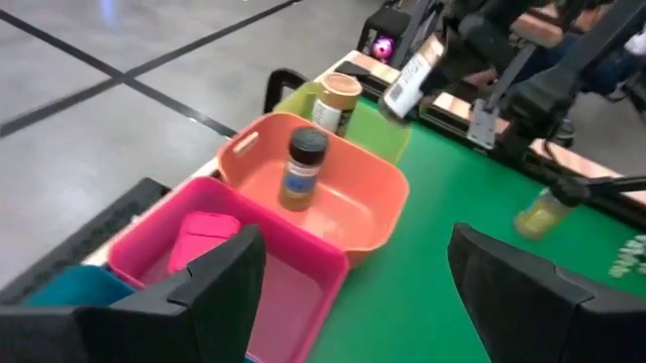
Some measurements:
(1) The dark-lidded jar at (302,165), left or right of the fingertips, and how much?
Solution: It comes to 3.8cm to the left.
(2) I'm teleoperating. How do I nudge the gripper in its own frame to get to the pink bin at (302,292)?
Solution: Shift 3.7cm to the left, 17.7cm down and 19.8cm forward.
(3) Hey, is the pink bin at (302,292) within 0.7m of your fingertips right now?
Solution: yes
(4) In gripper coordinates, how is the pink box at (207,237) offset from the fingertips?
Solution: The fingertips will meet the pink box at (207,237) after a gripper-frame move of 11.4cm to the left, 8.4cm down and 15.3cm forward.
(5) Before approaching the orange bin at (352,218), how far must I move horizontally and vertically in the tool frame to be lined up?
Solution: Shift 2.5cm to the right and 13.9cm down.
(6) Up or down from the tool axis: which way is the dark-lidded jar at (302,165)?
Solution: Shift down.
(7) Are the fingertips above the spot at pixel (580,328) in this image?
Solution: Yes.
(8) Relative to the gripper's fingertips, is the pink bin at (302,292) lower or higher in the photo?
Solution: In the photo, the pink bin at (302,292) appears lower than the gripper's fingertips.
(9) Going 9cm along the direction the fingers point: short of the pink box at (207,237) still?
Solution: yes
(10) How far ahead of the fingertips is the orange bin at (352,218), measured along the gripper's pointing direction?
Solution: Something like 30.5cm.
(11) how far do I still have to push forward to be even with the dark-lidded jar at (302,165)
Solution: 25.8cm ahead.
